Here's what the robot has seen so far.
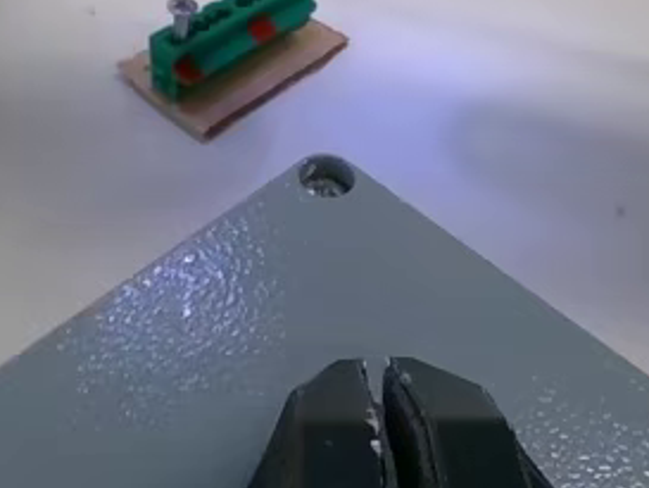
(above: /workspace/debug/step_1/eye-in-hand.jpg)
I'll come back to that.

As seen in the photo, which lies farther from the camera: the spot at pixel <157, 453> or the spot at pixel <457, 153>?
spot at pixel <457, 153>
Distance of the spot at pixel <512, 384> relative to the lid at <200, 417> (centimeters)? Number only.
3.8
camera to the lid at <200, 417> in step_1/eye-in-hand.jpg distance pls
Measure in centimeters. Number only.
10.8
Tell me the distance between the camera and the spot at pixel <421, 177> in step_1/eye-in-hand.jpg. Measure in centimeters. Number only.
21.5
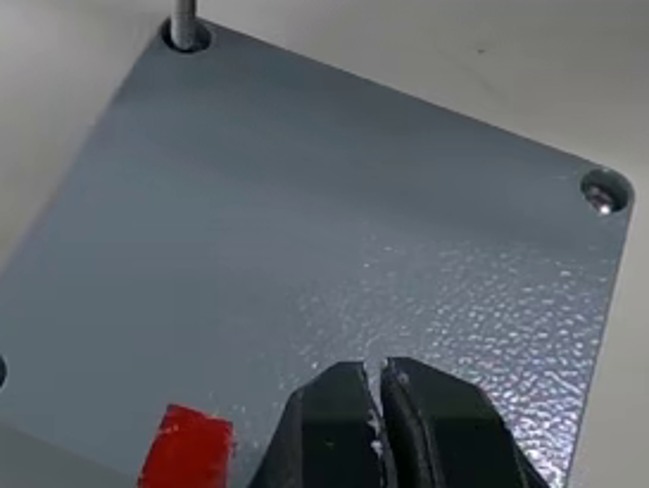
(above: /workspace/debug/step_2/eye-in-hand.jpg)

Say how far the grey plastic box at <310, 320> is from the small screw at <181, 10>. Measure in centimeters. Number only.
5.0
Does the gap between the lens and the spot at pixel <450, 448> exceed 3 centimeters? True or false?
true
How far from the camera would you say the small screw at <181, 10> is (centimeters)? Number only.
13.4
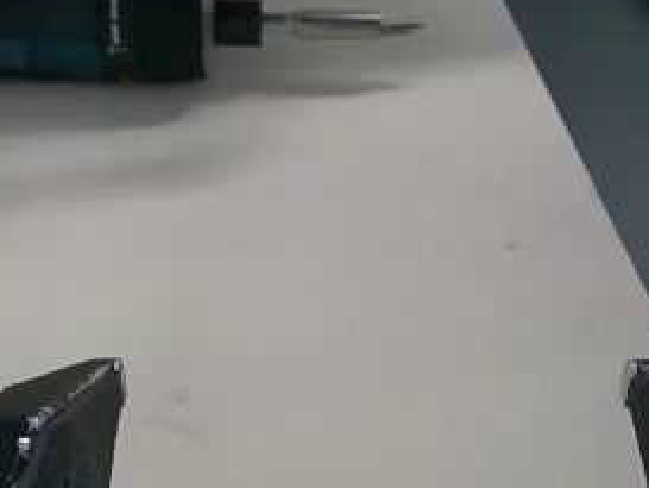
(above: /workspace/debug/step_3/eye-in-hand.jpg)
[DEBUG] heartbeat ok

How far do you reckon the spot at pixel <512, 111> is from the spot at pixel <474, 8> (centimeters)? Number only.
5.4
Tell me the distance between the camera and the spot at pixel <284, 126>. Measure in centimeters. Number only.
30.3
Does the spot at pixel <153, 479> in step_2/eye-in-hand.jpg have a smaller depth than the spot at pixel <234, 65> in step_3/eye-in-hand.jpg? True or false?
true
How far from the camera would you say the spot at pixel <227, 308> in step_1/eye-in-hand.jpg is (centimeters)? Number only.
12.0
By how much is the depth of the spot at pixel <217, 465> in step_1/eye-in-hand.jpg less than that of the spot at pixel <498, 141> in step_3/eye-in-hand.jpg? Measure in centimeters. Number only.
20.3
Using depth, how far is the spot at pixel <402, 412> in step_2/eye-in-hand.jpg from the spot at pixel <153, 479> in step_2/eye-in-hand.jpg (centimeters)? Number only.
3.6
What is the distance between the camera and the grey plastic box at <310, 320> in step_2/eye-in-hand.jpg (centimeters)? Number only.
11.4
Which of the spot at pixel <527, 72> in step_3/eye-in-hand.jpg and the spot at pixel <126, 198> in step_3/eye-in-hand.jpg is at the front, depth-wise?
spot at pixel <126, 198> in step_3/eye-in-hand.jpg
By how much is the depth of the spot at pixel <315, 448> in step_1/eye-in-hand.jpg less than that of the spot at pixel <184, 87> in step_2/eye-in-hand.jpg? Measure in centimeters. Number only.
5.9
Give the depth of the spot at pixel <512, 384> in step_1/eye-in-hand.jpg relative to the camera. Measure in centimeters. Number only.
11.5
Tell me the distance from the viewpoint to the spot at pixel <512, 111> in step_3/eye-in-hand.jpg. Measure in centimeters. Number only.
31.5
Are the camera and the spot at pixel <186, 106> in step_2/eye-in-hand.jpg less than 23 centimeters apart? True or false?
true
